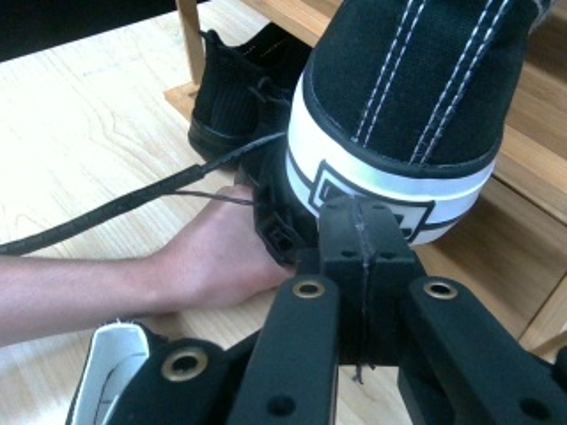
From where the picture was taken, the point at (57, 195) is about 15.1 inches away.
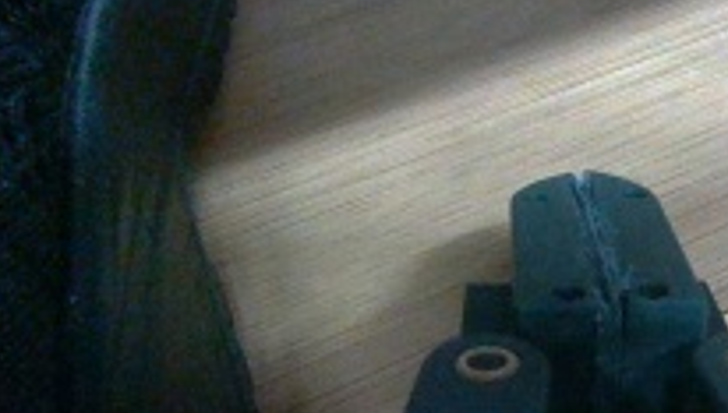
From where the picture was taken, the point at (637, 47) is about 5.3 inches away.
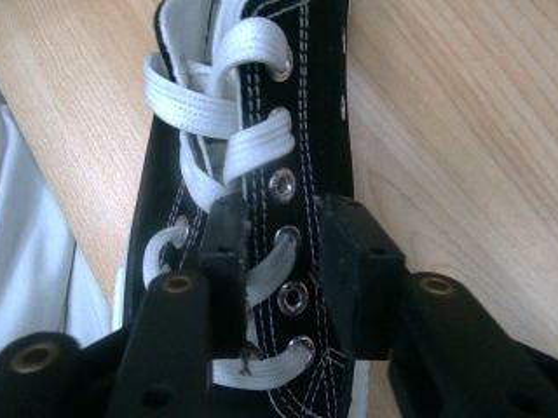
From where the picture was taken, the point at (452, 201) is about 6.4 inches away.
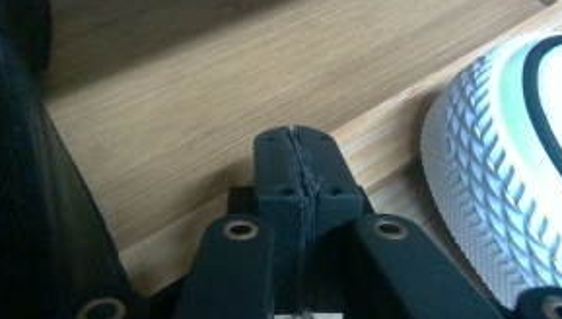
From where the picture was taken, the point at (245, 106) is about 5.4 inches away.
